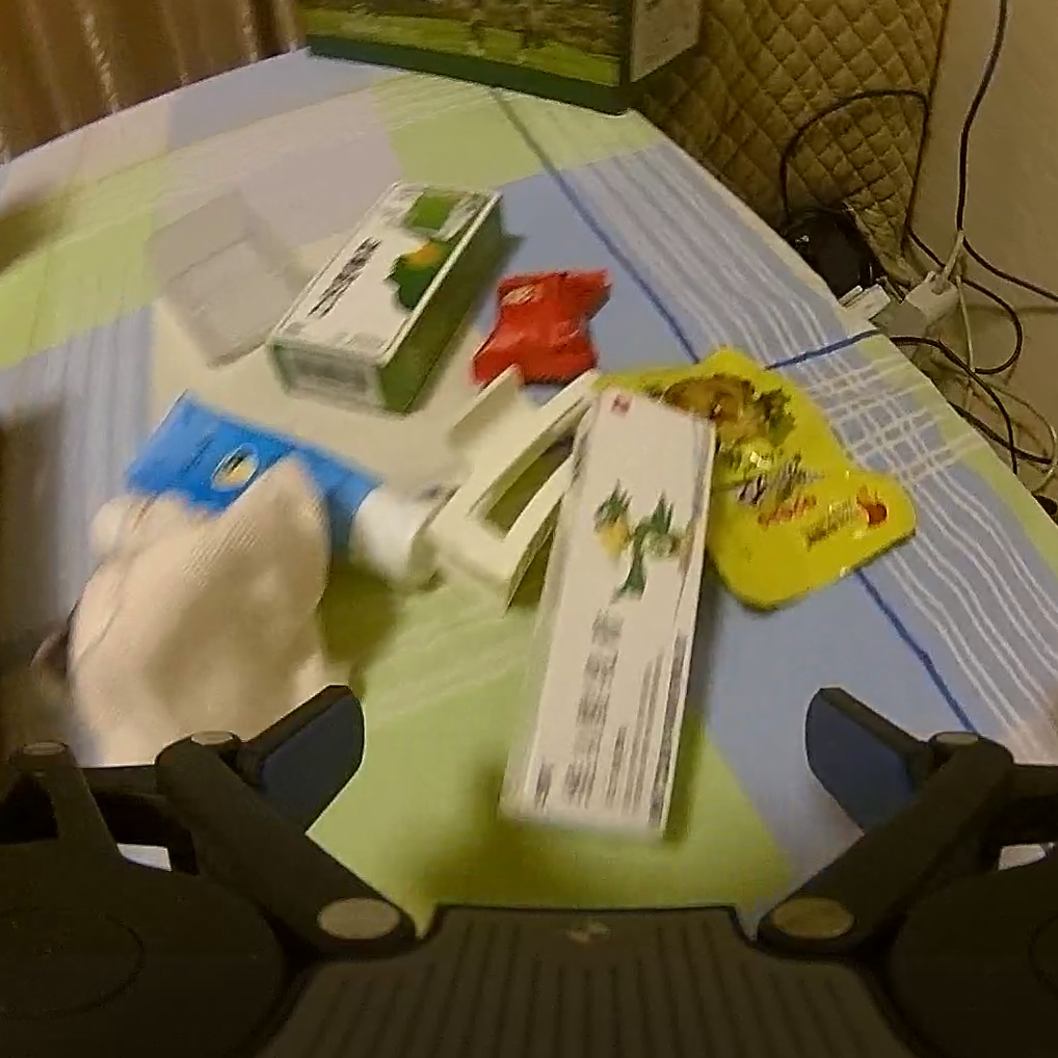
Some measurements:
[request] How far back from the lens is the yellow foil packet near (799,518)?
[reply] 0.266 m
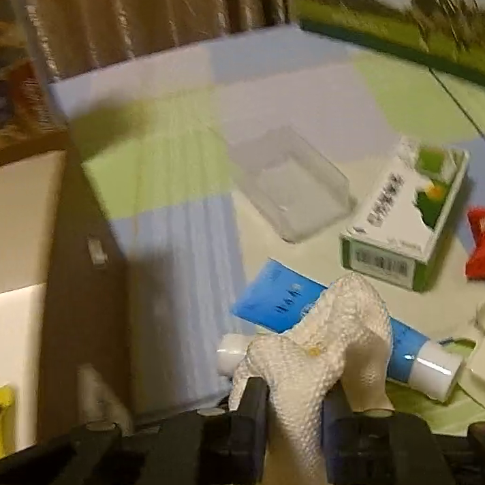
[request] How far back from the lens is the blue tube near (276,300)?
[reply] 0.310 m
